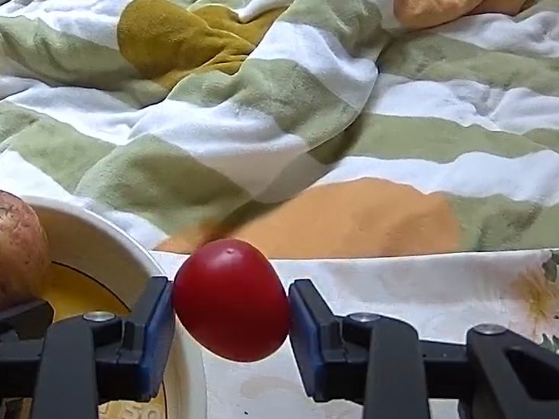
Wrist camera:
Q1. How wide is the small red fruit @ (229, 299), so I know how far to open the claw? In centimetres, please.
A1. 3.1 cm.

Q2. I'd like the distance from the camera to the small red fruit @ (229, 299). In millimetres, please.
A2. 131 mm.

